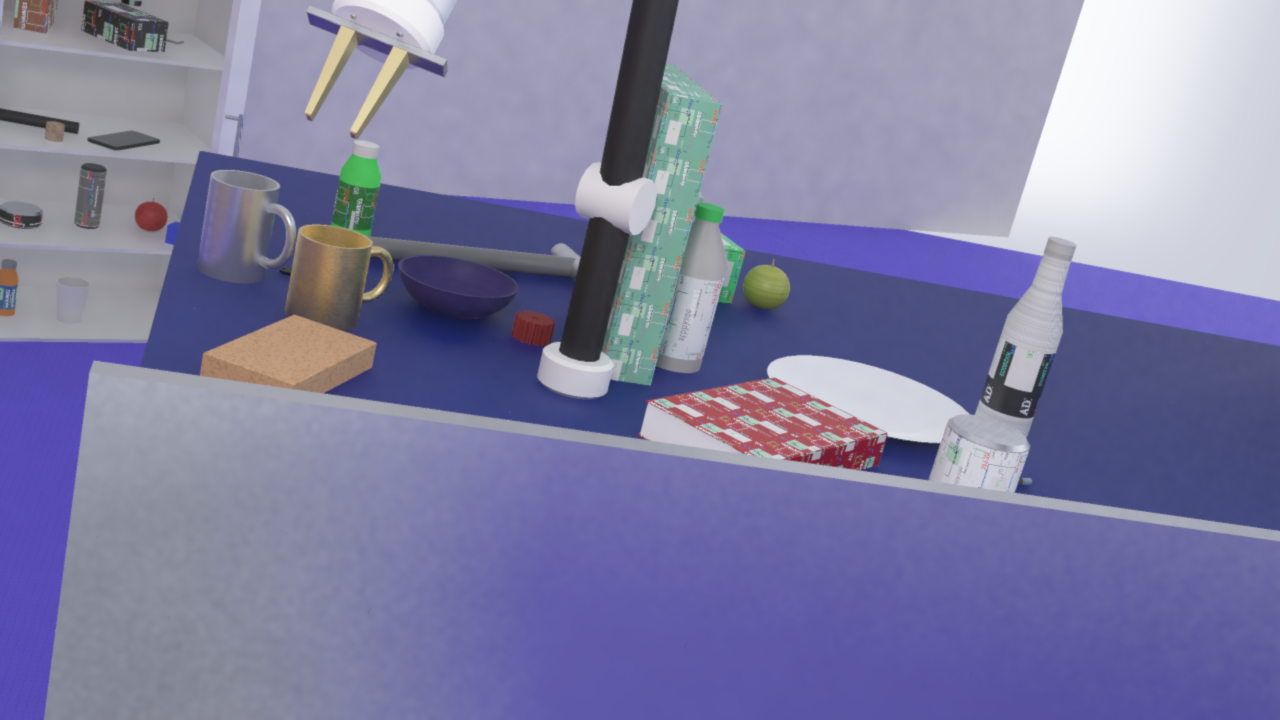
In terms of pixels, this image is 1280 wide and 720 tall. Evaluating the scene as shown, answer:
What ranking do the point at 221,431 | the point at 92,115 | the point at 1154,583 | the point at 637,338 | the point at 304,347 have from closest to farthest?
the point at 221,431 → the point at 1154,583 → the point at 304,347 → the point at 637,338 → the point at 92,115

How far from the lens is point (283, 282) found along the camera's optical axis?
5.356 feet

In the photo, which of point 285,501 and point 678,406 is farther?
point 678,406

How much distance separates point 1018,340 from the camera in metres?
1.64

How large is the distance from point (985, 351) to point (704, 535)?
3.568 ft

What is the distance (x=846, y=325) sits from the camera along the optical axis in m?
2.00

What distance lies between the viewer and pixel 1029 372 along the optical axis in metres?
1.64

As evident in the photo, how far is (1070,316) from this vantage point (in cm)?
235.0

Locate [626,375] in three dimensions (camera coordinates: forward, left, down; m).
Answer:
(1.588, 0.014, 0.016)

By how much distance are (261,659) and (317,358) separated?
0.42 metres

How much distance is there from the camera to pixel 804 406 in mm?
1541

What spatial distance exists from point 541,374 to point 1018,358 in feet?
1.68

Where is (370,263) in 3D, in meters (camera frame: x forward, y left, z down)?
(1.767, 0.307, -0.110)

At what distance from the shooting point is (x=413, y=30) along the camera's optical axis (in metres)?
1.03

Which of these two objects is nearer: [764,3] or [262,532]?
[262,532]

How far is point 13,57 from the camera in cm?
329.7

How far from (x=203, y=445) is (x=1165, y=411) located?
1.39 meters
